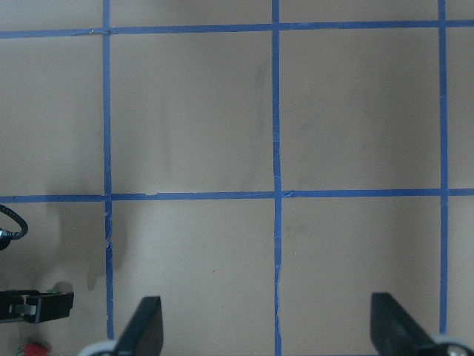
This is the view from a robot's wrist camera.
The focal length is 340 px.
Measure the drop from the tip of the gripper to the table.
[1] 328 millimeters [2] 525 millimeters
1
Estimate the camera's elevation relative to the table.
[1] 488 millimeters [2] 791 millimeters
1
